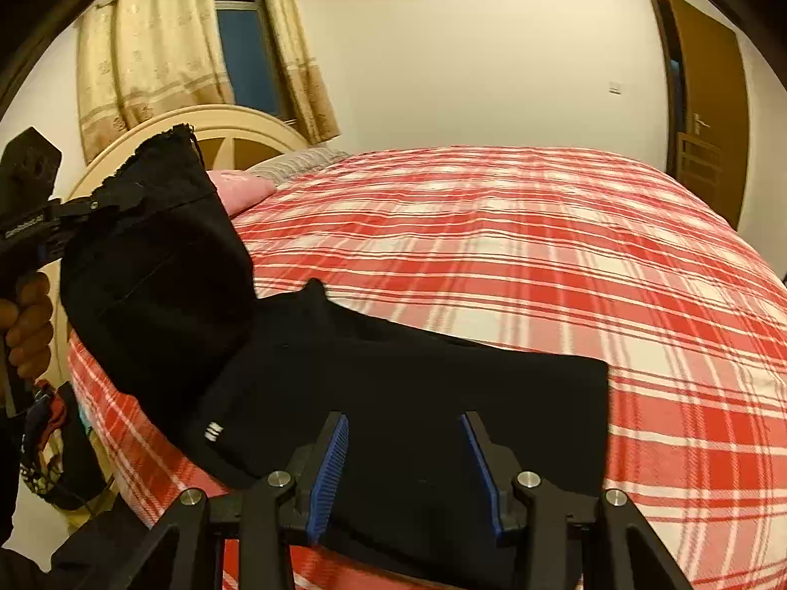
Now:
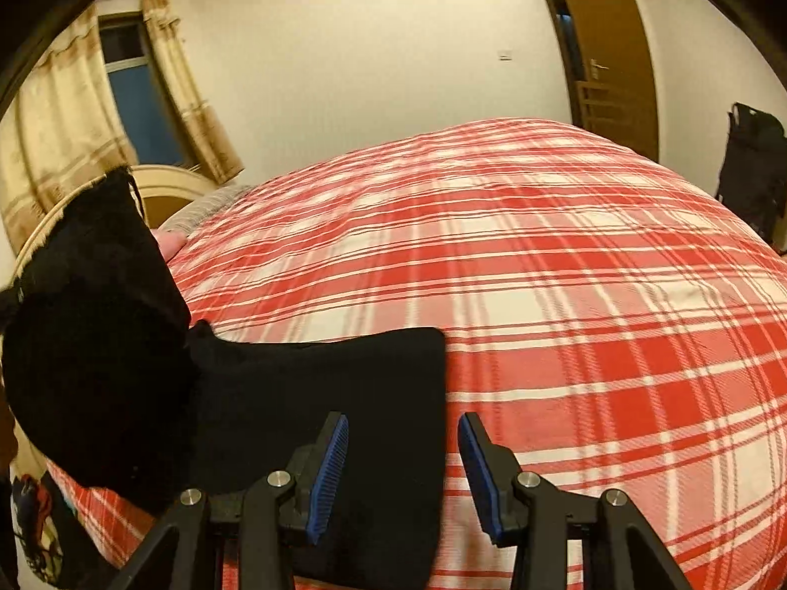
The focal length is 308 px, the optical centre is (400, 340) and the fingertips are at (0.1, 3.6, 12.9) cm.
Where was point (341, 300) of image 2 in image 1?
[490, 303]
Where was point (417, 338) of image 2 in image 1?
[590, 368]
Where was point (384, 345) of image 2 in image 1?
[553, 365]
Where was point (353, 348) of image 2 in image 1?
[516, 360]
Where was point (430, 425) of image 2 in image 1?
[595, 450]
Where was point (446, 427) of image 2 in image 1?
[604, 454]
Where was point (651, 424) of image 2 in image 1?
[730, 483]
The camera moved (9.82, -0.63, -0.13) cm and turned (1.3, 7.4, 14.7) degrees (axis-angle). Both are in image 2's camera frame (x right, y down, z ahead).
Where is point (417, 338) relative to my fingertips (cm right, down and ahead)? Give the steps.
In image 1: (590, 368)
Lens distortion: too large to triangulate
Estimated depth ≈ 21.9 cm
Right of the camera = (x - centre x) × depth / focal length = (417 - 400) × 21.9 / 308 = 1.2 cm
Down from the camera = (y - centre y) × depth / focal length = (338 - 340) × 21.9 / 308 = -0.1 cm
From the fingertips = (right, down, depth) - fingertips = (1.2, -0.1, 21.9) - (0.1, 3.6, 12.9) = (1.1, -3.7, 9.0) cm
If I closed now, would that point be between the fingertips? no
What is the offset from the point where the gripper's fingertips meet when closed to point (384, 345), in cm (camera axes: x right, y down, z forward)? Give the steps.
In image 1: (553, 365)
Lens distortion: too large to triangulate
Estimated depth ≈ 22.3 cm
Right of the camera = (x - centre x) × depth / focal length = (384 - 400) × 22.3 / 308 = -1.2 cm
Down from the camera = (y - centre y) × depth / focal length = (345 - 340) × 22.3 / 308 = 0.4 cm
From the fingertips = (right, down, depth) - fingertips = (-1.2, 0.4, 22.3) - (0.1, 3.6, 12.9) = (-1.3, -3.2, 9.4) cm
If I closed now, would that point be between the fingertips? no
